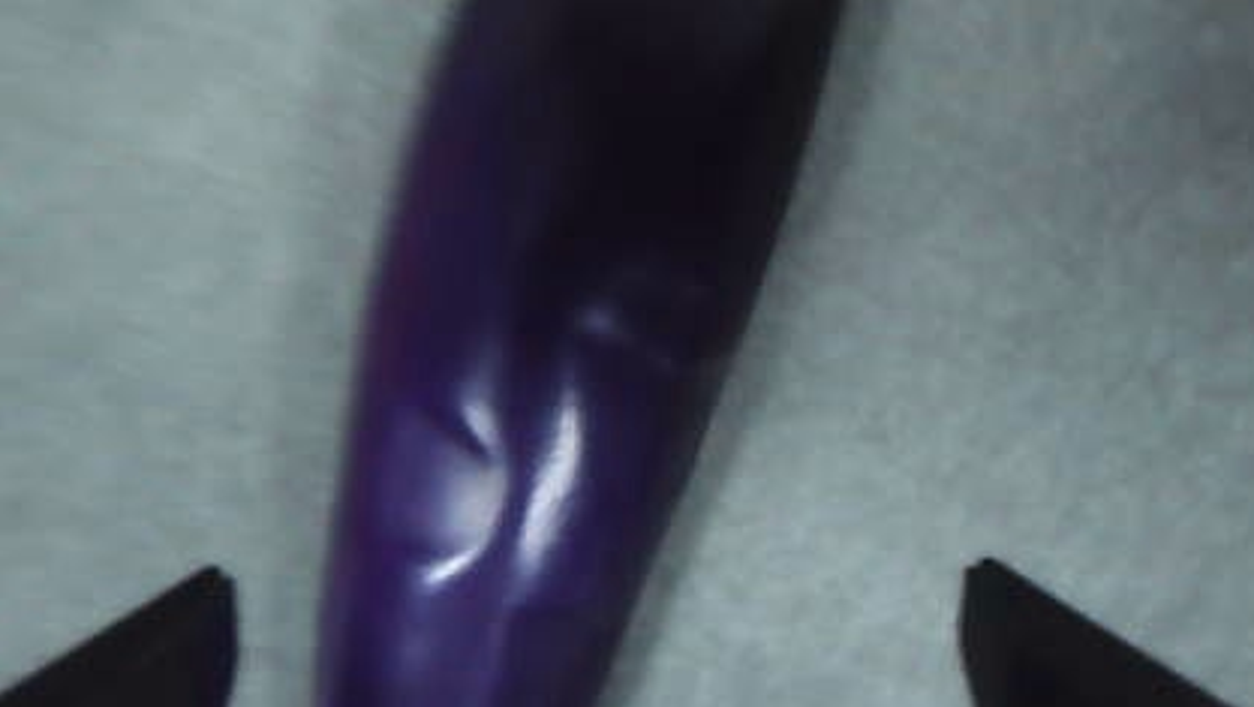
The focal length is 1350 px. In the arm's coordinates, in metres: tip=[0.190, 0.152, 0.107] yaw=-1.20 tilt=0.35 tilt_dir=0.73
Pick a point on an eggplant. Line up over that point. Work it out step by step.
Eggplant: at (611, 133)
Going straight down, the gripper lands at: (652, 495)
Error right in the image ~ -0.006 m
Error up in the image ~ 0.046 m
Image right, in the arm's axes = (cos(yaw), sin(yaw)) = (cos(-1.20), sin(-1.20)) = (0.362, -0.932)
Image up, in the arm's axes = (-sin(yaw), cos(yaw)) = (0.932, 0.362)
Move = error right * image right + error up * image up = -0.006 * (0.362, -0.932) + 0.046 * (0.932, 0.362) = (0.041, 0.022) m
Goal = tip + move = (0.190, 0.152) + (0.041, 0.022) = (0.231, 0.174) m
Length of the move = sqrt(0.041**2 + 0.022**2) = 0.047 m
Lined up before the move (within 0.02 m)? 0.047 >= 0.02, so no
